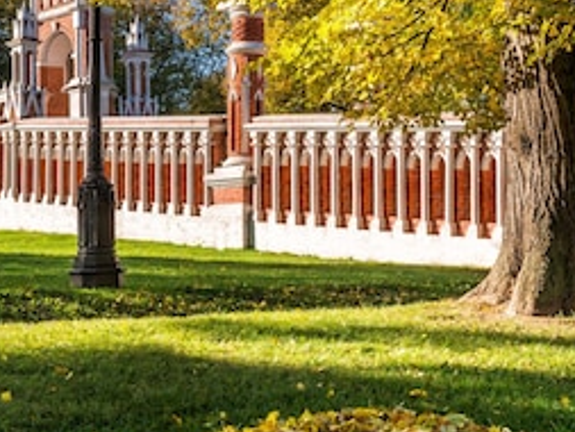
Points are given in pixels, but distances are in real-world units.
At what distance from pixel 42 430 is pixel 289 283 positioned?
9.05 metres

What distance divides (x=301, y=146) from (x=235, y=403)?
15.3 meters

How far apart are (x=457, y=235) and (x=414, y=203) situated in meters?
1.19

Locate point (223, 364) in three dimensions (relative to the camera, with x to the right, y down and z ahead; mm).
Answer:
(-392, 912, 7816)

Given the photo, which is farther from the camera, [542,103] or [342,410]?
[542,103]

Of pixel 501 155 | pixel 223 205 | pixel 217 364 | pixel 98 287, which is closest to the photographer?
pixel 217 364

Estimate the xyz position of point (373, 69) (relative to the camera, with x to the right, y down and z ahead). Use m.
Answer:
(0.75, -1.28, 11.22)

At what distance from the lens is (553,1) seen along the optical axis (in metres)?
8.82

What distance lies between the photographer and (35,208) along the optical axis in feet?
95.2

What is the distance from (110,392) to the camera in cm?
685

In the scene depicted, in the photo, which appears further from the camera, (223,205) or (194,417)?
(223,205)

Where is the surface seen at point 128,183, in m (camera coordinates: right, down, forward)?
(-3.32, -0.69, 26.48)

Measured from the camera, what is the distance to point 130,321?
1061 centimetres

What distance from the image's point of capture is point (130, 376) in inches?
291

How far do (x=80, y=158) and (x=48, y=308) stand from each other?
1573cm

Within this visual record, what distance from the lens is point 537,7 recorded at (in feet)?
28.2

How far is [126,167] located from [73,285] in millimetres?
13239

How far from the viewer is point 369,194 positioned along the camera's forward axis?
21.0 meters

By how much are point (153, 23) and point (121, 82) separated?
10.4ft

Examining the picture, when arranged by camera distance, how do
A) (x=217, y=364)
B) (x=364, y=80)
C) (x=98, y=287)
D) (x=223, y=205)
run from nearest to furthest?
1. (x=217, y=364)
2. (x=364, y=80)
3. (x=98, y=287)
4. (x=223, y=205)

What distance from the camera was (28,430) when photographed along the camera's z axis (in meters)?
5.95

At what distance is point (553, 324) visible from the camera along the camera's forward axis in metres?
10.1

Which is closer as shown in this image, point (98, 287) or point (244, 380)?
point (244, 380)
